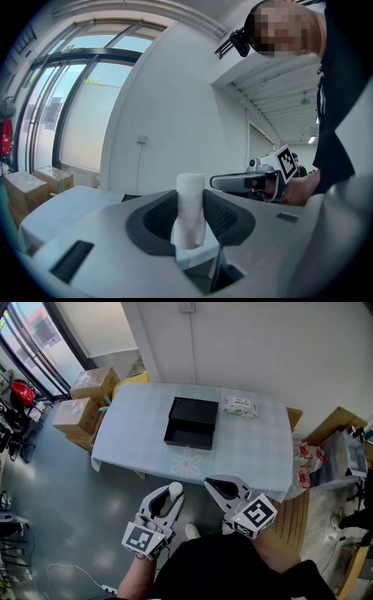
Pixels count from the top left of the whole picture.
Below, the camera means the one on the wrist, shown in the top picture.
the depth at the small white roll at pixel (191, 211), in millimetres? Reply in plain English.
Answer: From where the picture was taken, the small white roll at pixel (191, 211) is about 84 millimetres away.
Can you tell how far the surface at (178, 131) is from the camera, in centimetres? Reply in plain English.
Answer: The surface at (178, 131) lies at roughly 102.4 centimetres from the camera.
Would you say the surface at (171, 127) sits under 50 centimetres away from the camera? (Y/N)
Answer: N.
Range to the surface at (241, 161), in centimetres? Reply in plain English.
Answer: The distance between the lens and the surface at (241, 161) is 157.6 centimetres.
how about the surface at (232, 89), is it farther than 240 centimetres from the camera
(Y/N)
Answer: N.
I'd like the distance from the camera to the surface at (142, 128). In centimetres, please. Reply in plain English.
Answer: The surface at (142, 128) has a depth from the camera of 84.9 centimetres.
